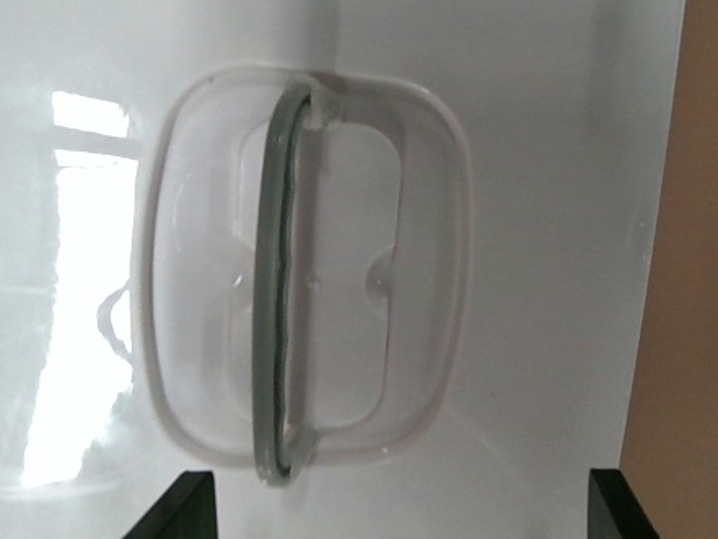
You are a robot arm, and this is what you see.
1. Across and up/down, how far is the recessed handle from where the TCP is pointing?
left by 2.0 inches, up by 1.5 inches
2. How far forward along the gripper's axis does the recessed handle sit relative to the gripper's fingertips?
3.5 inches
